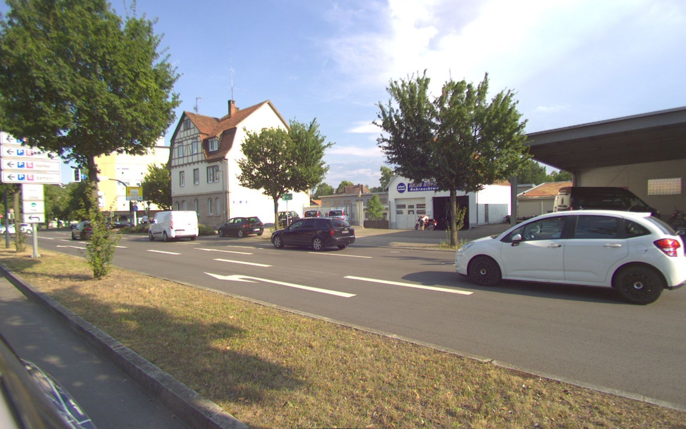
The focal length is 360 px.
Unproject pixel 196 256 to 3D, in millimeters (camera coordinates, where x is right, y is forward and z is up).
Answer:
(-5667, 14283, -1663)

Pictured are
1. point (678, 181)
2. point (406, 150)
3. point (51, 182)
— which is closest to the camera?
point (51, 182)

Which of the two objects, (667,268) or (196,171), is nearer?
(667,268)

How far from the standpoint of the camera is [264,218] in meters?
35.0

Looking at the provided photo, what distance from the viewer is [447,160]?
1593 centimetres

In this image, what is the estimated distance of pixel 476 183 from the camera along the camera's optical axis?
15148mm

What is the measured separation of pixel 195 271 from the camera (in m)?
9.80

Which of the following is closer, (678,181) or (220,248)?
(220,248)

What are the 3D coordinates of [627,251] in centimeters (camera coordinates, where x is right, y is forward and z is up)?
(470, 578, -60)

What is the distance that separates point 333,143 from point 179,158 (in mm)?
22028

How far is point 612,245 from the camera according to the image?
5.92m

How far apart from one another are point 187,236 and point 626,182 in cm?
3439

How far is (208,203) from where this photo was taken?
34528mm

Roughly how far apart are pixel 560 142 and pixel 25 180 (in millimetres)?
24082

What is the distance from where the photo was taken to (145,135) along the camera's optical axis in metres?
7.23

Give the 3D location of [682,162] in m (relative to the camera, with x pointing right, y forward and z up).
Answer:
(26.27, 27.19, 3.80)

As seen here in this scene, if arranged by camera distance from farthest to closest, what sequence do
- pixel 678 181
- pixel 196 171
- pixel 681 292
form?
pixel 196 171, pixel 678 181, pixel 681 292

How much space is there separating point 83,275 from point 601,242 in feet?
35.1

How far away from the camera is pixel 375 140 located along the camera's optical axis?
1689 cm

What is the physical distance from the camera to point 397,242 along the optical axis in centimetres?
1834

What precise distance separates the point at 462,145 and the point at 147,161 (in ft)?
213

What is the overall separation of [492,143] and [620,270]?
910 centimetres

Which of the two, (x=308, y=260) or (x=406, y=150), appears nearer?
(x=308, y=260)
